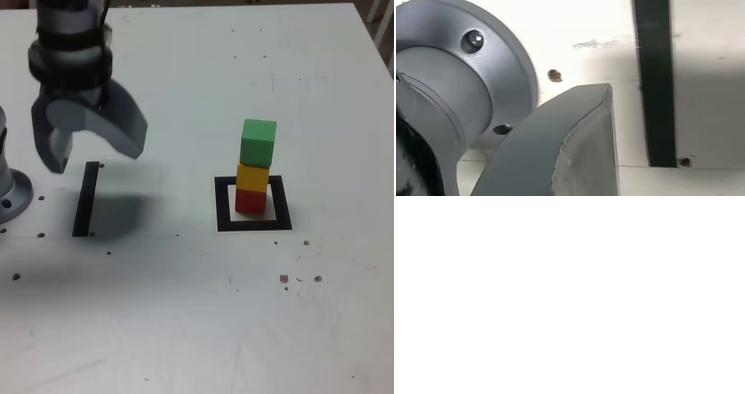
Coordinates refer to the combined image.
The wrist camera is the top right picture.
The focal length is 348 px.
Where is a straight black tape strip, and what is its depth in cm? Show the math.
Pixel: (652, 39)
Edges: (636, 45), (672, 44)
Apparent span = √((672 − 636)² + (45 − 44)²) = 36 px
Actual span ≈ 1.9 cm
Distance = focal length × actual span / apparent span = 348 × 1.9 / 36 = 18.4 cm
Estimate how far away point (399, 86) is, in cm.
14.3
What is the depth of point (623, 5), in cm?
18.2
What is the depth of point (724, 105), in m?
0.20
